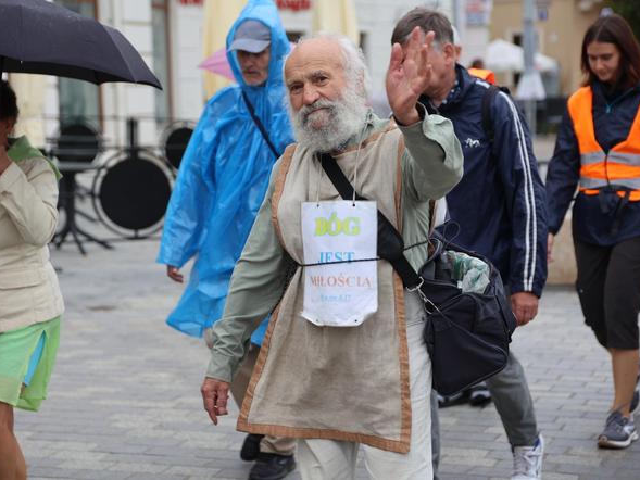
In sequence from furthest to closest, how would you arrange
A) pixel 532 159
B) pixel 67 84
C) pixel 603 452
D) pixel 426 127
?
pixel 67 84 > pixel 603 452 > pixel 532 159 > pixel 426 127

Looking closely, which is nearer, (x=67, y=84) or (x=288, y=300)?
(x=288, y=300)

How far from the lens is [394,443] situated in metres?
6.64

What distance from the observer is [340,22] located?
71.1ft

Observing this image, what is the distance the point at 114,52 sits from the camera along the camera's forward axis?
27.3 feet

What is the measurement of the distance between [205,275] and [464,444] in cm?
160

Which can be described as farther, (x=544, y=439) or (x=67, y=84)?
(x=67, y=84)

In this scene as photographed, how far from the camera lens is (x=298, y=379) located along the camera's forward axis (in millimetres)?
6899

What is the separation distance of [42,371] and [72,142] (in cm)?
2277

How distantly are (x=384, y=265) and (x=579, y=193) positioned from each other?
481cm

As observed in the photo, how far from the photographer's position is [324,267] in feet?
22.0

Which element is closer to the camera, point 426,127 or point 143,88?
point 426,127

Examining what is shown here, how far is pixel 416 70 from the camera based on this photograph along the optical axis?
6.01 metres

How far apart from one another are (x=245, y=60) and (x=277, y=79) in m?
0.18

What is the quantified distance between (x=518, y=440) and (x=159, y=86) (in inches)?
79.4

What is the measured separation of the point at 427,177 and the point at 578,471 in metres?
4.12

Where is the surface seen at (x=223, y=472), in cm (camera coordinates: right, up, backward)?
(-41, -99, -1043)

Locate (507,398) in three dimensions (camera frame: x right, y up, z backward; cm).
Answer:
(72, -61, -945)

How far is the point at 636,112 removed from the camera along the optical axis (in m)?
10.9

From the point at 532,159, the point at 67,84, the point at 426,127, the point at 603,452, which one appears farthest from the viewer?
the point at 67,84

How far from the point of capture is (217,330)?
23.2 feet

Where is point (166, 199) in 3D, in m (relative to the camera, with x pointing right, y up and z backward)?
(-1.40, 0.37, -22.47)

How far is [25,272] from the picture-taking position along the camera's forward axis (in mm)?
8483
